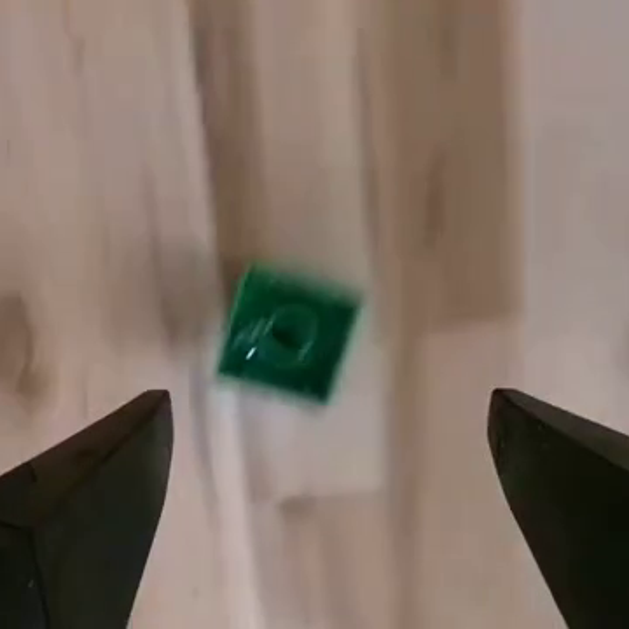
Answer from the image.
The small green block at (287, 331): offset from the fingertips, in the hand frame? Roughly is fine. Answer: Left: 10 millimetres, up: 0 millimetres, forward: 41 millimetres.
